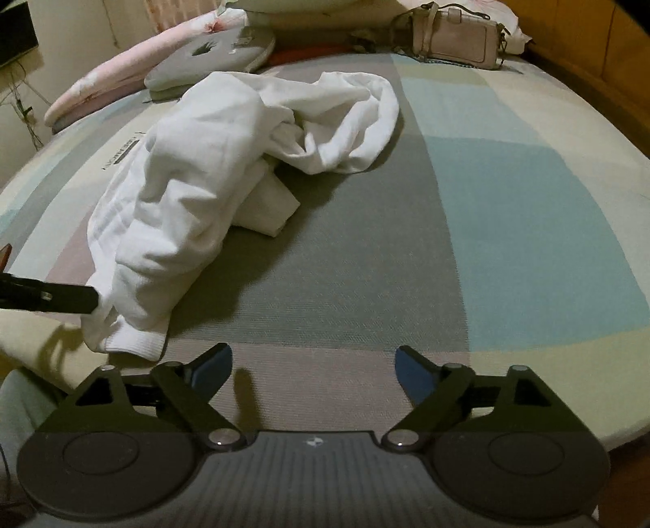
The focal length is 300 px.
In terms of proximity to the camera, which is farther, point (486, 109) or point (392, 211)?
point (486, 109)

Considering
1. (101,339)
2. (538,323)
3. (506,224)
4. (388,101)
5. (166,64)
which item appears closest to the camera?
(538,323)

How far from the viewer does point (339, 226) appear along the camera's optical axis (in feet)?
0.709

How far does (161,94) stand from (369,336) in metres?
0.734

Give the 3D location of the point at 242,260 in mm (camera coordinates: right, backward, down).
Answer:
(-52, -210, -13)

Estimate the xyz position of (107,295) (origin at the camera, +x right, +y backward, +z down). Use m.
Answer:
(-0.142, -0.171, 0.011)

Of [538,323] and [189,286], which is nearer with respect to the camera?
[538,323]

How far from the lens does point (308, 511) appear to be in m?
0.036

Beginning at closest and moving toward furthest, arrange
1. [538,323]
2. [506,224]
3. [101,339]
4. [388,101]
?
[538,323] < [101,339] < [506,224] < [388,101]

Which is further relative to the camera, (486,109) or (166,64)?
(166,64)

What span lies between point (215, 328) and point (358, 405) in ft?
0.320

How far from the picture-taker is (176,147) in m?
0.151

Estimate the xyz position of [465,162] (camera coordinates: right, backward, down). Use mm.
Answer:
(143, -247, -111)

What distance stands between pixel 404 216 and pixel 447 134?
0.502ft

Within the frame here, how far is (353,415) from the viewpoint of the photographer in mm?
139

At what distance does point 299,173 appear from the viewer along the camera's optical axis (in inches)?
10.37

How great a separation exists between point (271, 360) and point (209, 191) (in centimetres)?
10.1

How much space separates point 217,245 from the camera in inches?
7.02

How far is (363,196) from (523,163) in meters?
0.182

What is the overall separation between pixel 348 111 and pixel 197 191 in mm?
220

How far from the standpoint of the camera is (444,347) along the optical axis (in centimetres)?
15.1

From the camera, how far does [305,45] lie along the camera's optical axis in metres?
0.636

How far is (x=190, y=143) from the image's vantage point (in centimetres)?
15.4
